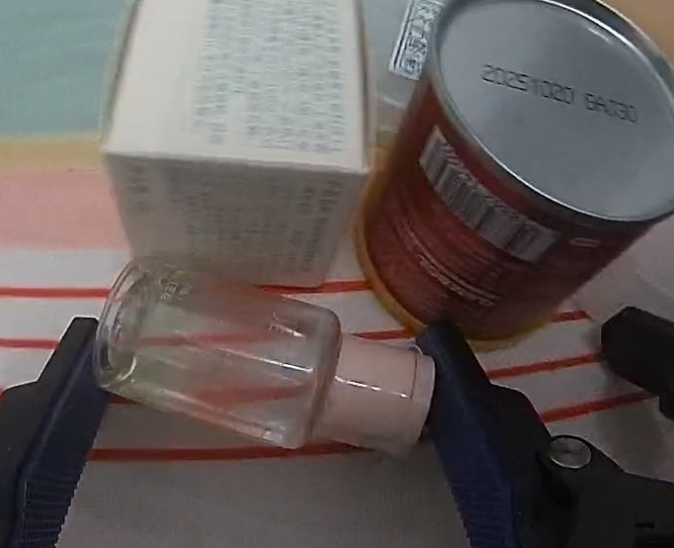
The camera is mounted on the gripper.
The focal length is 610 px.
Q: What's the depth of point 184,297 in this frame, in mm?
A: 114 mm.
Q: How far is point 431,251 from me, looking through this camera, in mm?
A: 111 mm.
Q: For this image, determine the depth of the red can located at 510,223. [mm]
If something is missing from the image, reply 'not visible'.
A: 94 mm.
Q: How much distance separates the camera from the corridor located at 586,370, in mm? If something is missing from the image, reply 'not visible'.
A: not visible
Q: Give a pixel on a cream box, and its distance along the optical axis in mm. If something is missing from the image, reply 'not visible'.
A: 244,103, 94 mm
